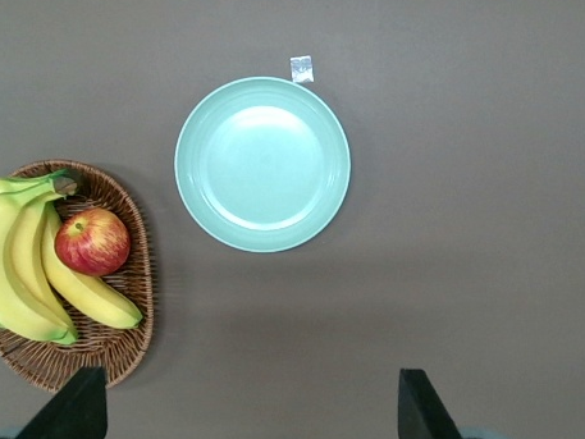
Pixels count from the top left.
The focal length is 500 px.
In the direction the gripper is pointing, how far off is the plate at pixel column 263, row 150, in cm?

41.8

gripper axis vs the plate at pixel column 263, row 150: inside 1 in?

no

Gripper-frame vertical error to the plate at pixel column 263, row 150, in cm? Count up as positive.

7.3

